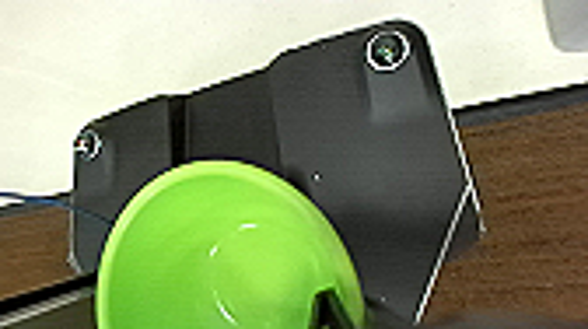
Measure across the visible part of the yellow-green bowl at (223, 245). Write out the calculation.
Real span ≈ 11.5 cm
Opposite edges: (106, 245), (344, 245)
Span in the image = 344 - 106 = 238 px
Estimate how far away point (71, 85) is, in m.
1.00
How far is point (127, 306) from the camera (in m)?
0.15
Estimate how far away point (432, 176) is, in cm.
38.0
